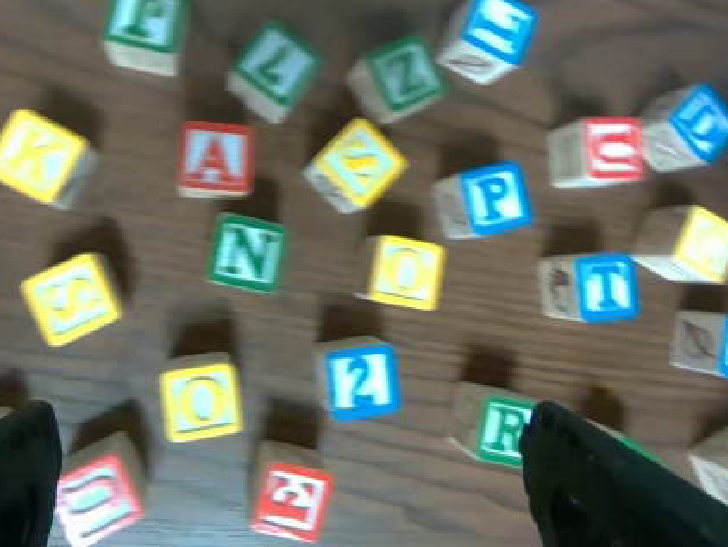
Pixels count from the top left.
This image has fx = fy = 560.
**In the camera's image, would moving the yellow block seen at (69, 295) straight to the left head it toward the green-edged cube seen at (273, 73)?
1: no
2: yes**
1

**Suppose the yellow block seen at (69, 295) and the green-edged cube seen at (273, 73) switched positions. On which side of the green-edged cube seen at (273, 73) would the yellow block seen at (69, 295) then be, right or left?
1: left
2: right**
2

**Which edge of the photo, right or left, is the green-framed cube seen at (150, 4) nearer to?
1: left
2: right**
1

